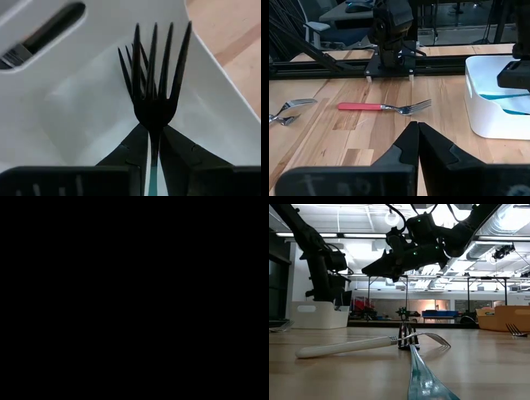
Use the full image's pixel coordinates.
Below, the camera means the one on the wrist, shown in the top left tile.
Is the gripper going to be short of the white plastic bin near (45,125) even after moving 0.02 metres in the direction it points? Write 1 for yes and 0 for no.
1
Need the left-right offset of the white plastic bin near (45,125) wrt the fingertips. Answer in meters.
0.089 metres left.
